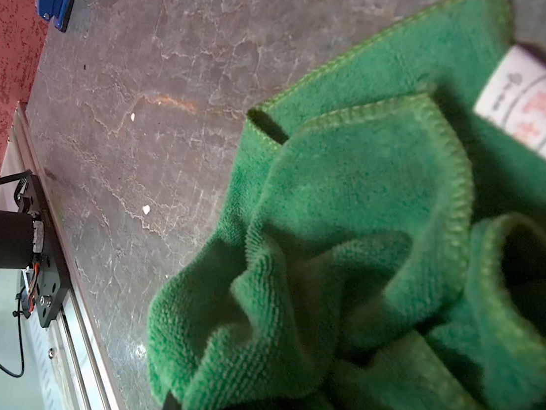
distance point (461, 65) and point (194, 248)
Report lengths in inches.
5.7 inches.

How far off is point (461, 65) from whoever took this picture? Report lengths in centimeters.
12.7 centimeters.

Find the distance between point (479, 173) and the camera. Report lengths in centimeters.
11.9 centimeters.

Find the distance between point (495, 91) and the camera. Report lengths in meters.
0.120 meters.

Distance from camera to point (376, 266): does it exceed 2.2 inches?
Yes.

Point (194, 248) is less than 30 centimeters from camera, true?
Yes.

